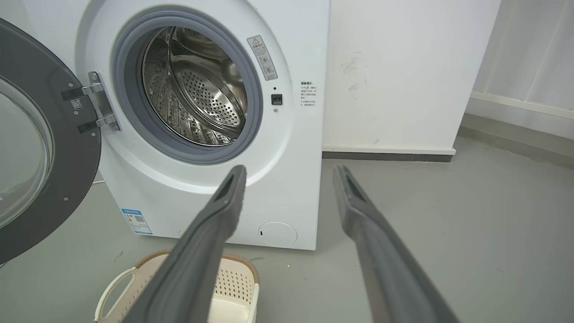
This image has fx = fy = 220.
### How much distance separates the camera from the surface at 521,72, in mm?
1178 millimeters

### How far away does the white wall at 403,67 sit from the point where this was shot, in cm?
91 centimeters

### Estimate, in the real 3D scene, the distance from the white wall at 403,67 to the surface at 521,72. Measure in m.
0.89 meters

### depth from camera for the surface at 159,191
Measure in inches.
24 inches

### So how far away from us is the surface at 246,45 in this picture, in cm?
41 centimeters

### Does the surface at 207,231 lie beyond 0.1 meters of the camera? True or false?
False

